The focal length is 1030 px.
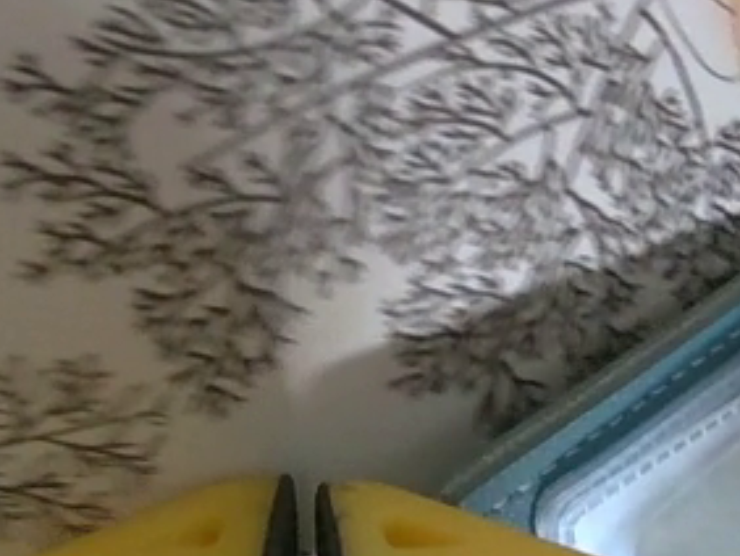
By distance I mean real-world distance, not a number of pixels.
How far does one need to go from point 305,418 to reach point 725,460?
1.78 inches

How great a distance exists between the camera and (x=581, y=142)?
0.101 meters

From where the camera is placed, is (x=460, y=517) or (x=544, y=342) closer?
(x=460, y=517)

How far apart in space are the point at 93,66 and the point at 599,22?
4.9 cm

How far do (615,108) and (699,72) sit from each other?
0.45 inches

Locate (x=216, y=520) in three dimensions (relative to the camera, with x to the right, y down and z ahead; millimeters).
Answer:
(-12, 19, 83)

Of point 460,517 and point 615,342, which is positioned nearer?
point 460,517

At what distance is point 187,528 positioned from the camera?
0.266 ft

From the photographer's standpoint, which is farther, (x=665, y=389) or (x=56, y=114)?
(x=665, y=389)

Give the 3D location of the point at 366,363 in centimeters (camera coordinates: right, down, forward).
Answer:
(-0.1, 0.8, 9.6)

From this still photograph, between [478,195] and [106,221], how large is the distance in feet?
0.117

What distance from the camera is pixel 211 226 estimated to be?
3.30 inches

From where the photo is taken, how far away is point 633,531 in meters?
0.106

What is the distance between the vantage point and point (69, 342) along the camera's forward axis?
0.266 ft

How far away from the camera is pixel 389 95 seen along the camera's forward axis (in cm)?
8.8

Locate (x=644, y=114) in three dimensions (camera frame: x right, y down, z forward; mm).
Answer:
(27, -17, 104)

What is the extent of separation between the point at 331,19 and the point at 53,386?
0.123 feet

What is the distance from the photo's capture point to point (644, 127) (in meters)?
0.104

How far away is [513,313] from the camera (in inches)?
4.07

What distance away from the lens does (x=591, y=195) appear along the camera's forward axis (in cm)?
10.4

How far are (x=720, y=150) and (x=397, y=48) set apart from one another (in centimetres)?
4.2
